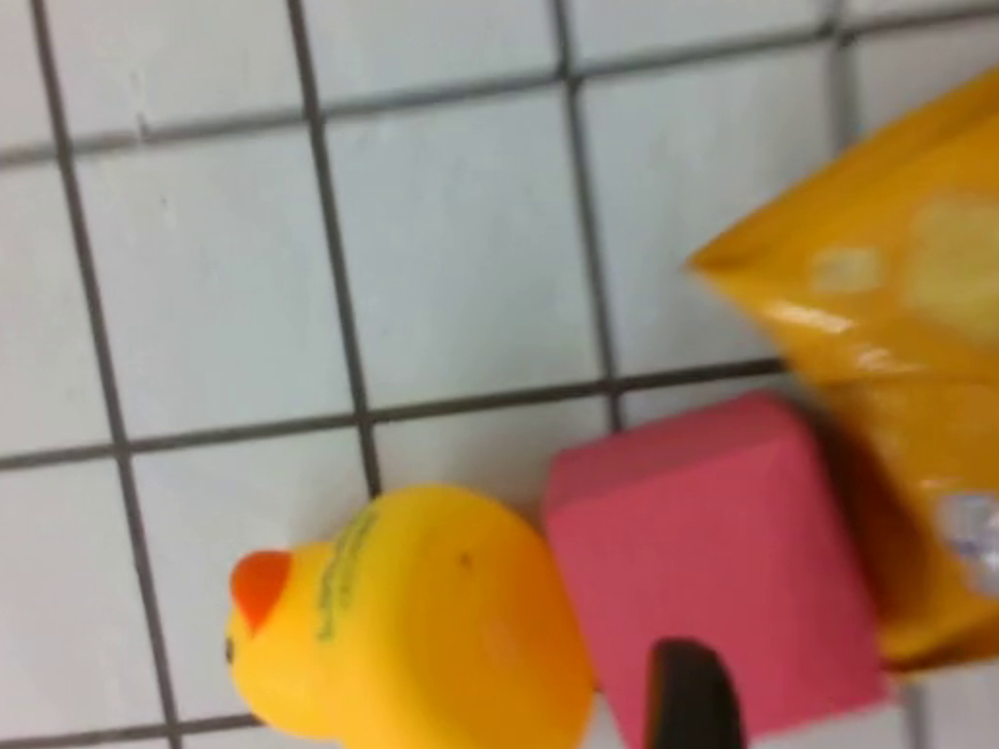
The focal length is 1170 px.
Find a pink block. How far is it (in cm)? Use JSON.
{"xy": [711, 560], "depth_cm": 15.5}
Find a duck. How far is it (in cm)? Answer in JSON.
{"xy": [423, 651], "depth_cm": 15.2}
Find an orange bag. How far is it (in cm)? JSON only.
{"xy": [965, 308], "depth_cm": 15.6}
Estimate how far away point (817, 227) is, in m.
0.161
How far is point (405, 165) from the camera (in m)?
0.182
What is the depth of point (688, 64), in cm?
17.9
